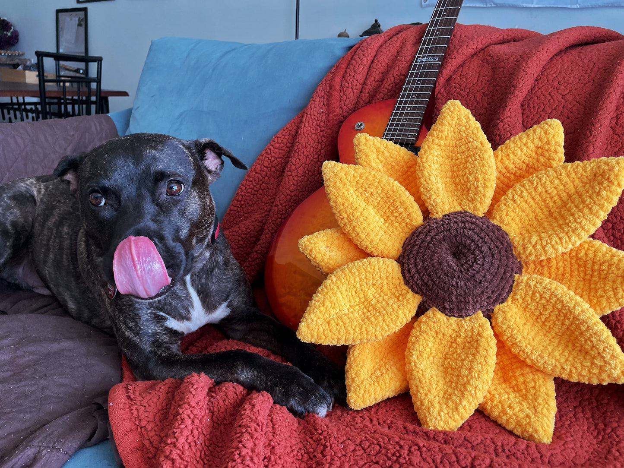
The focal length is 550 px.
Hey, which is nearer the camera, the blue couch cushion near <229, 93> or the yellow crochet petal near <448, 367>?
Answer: the yellow crochet petal
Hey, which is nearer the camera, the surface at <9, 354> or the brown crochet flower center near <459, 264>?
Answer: the brown crochet flower center near <459, 264>
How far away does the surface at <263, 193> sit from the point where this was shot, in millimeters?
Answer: about 1220 mm
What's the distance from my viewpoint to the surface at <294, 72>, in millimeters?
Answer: about 1266 mm
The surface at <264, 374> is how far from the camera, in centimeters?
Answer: about 85.3 cm
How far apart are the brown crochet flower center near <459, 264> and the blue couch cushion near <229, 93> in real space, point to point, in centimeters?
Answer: about 79.9 cm
